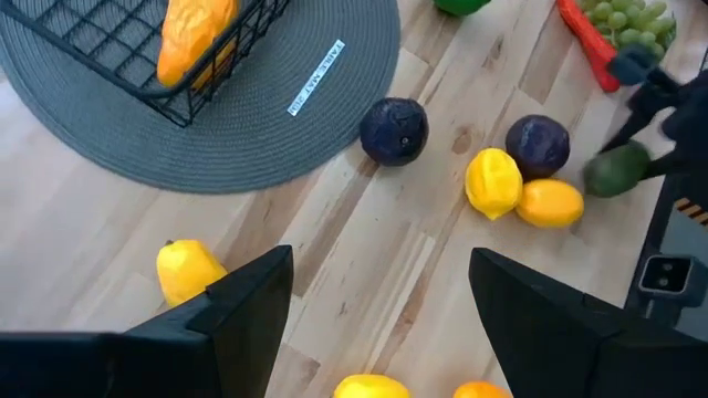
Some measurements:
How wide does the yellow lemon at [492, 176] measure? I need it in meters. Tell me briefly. The yellow lemon at [492, 176] has a width of 0.058 m.
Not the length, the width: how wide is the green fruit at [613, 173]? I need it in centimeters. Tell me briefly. The span of the green fruit at [613, 173] from edge to edge is 4.3 cm.
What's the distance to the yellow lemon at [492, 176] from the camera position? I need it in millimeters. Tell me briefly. The distance between the lens and the yellow lemon at [492, 176] is 340 mm.
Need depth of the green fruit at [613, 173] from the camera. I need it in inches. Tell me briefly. The green fruit at [613, 173] sits 14.0 in from the camera.
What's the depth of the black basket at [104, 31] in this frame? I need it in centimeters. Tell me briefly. The black basket at [104, 31] sits 31.5 cm from the camera.
